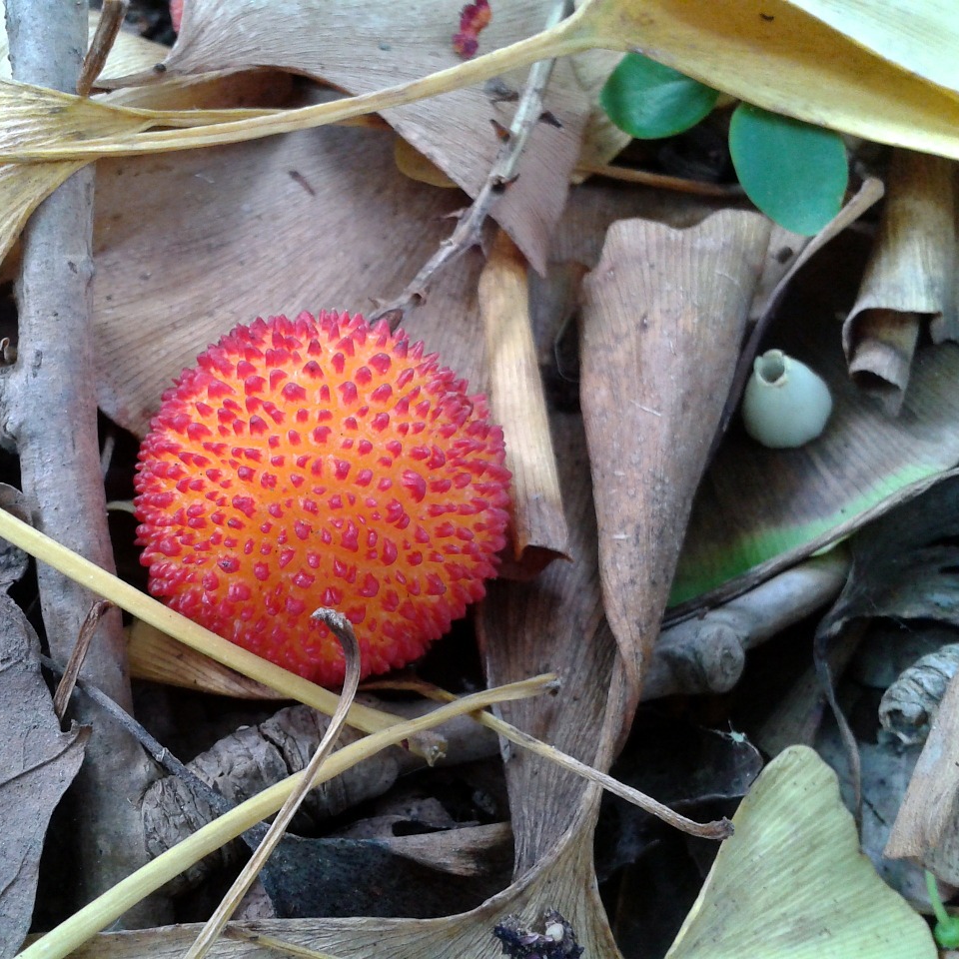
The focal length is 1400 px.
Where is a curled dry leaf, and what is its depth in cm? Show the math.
Location: (656, 396)
Edge pixels: (630, 679), (683, 231)
Size in the image = √((683 − 630)² + (679 − 231)²) = 451 px
Physical size ≈ 3.0 cm
Depth = focal length × physical size / size in the image = 1400 × 3.0 / 451 = 9.3 cm
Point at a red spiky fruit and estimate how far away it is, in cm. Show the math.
Location: (321, 493)
Edge pixels: (142, 461), (504, 524)
Size in the image = √((504 − 142)² + (524 − 461)²) = 367 px
Physical size ≈ 2.2 cm
Depth = focal length × physical size / size in the image = 1400 × 2.2 / 367 = 8.4 cm
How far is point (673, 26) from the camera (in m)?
0.093
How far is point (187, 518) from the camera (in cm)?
8.4
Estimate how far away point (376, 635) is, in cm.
8.4
